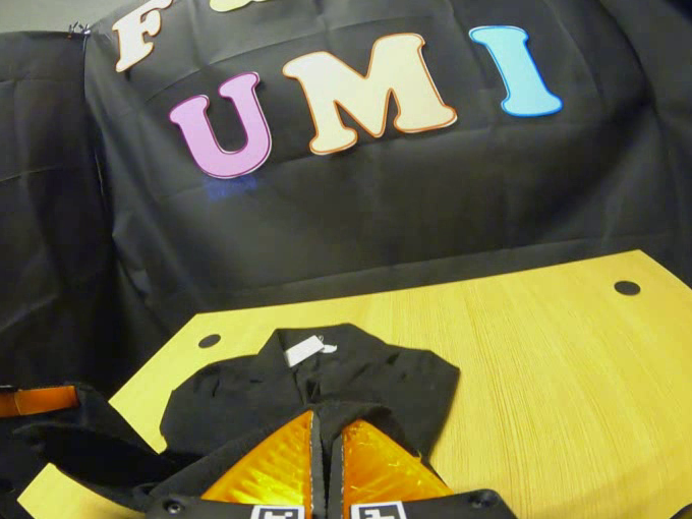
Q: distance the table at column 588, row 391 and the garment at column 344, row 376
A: Approx. 321 millimetres
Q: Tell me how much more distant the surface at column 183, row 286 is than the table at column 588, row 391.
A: Approx. 654 millimetres
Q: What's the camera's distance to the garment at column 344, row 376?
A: Approx. 417 millimetres
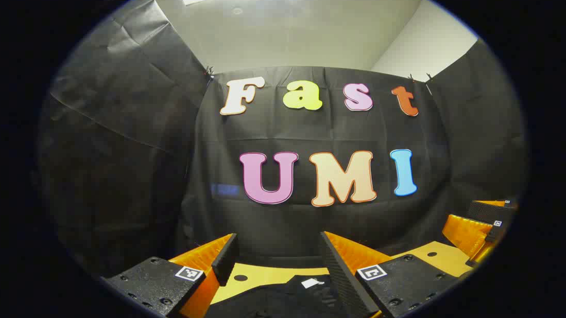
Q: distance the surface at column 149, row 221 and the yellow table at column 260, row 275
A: Approx. 525 millimetres
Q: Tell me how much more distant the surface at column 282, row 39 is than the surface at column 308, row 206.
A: Approx. 820 millimetres
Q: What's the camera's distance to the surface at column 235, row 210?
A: Approx. 782 millimetres
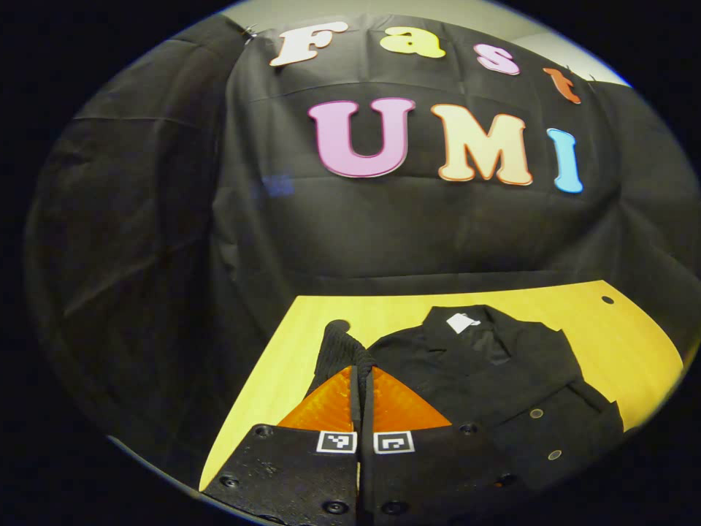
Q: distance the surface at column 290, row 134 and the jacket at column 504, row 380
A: Approx. 874 millimetres
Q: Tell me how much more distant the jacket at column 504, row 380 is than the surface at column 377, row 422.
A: Approx. 181 millimetres
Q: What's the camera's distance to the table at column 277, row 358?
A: Approx. 364 millimetres
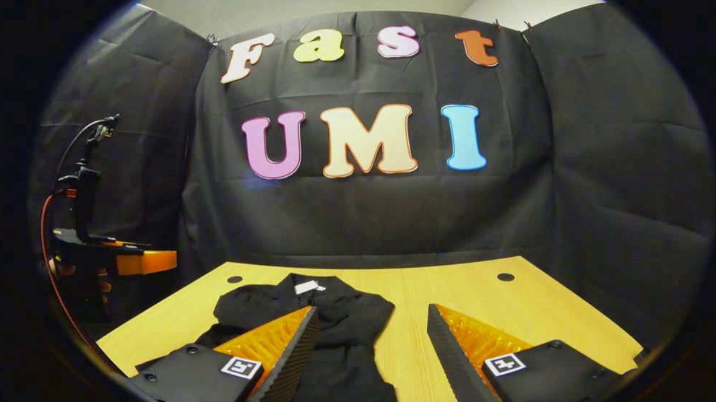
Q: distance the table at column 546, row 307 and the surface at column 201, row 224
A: Approx. 1307 millimetres
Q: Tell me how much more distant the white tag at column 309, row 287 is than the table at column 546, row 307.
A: Approx. 221 millimetres
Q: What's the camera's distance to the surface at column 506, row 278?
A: Approx. 559 millimetres
